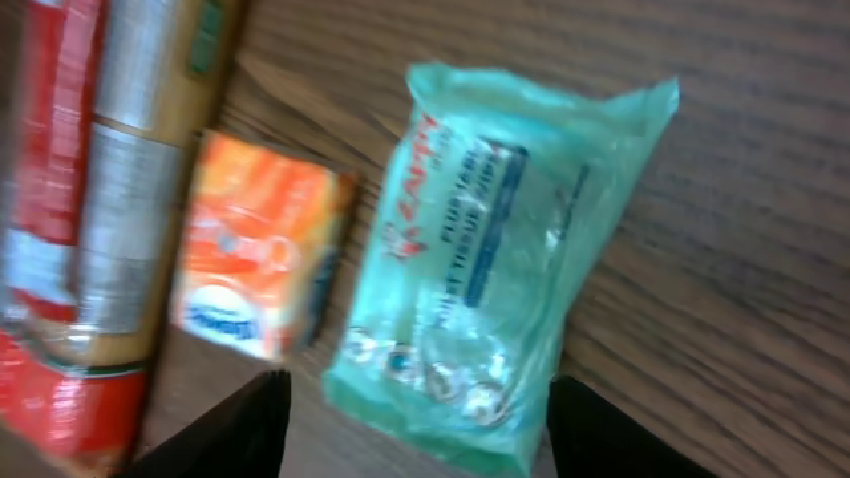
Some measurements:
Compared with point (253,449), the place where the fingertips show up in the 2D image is higher.
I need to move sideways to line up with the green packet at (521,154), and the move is 28mm to the right.
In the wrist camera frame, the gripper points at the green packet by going up.
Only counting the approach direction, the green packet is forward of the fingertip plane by 48mm.
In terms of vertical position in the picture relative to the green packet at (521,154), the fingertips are further down.
